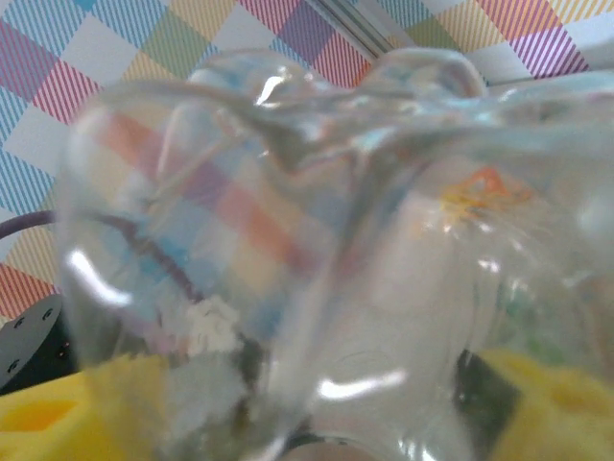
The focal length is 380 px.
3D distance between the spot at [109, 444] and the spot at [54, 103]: 67.7 centimeters
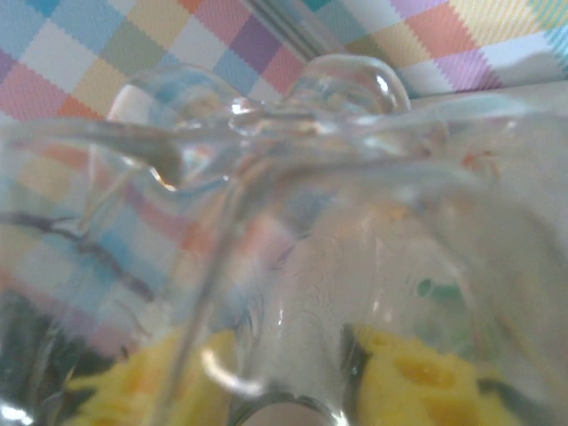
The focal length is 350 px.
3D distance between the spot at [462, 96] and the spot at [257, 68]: 40.5 centimeters
